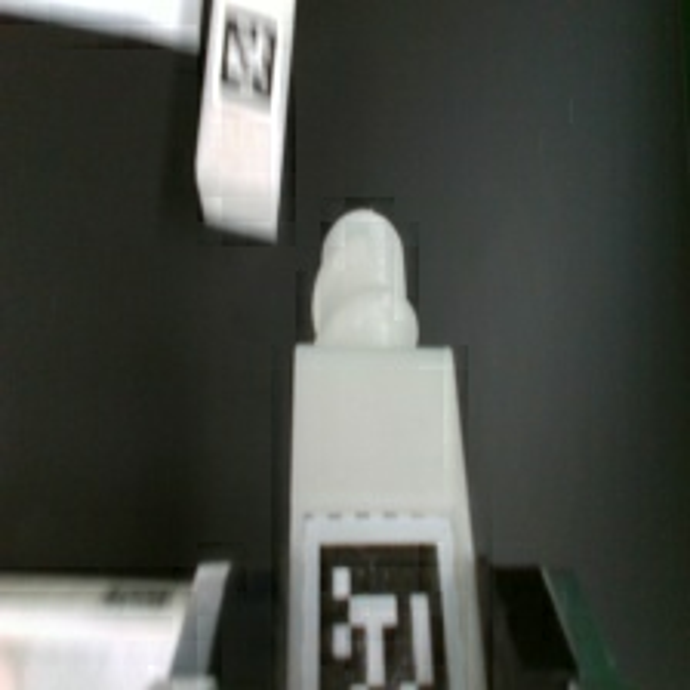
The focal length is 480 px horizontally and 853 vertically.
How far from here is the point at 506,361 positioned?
224 millimetres

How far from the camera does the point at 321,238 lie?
8.39 inches

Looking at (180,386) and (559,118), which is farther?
(559,118)

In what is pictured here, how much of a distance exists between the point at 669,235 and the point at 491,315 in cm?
10.1

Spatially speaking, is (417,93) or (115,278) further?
(417,93)

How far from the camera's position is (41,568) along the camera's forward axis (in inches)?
7.12

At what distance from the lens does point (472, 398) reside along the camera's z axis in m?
0.219

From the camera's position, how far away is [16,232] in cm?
19.0

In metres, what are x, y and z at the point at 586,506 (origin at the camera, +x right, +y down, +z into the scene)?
(0.109, 0.043, 0.225)

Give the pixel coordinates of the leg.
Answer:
[377, 463]

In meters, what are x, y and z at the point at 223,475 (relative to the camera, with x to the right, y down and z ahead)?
(-0.051, 0.031, 0.196)

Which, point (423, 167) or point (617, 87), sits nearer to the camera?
point (423, 167)

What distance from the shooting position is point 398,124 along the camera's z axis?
225 millimetres

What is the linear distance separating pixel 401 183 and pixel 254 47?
7.5 centimetres

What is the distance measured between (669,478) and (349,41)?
0.629 feet

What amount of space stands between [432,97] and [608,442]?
12.3 centimetres

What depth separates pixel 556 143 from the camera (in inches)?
9.45

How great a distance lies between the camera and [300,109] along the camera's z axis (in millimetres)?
217
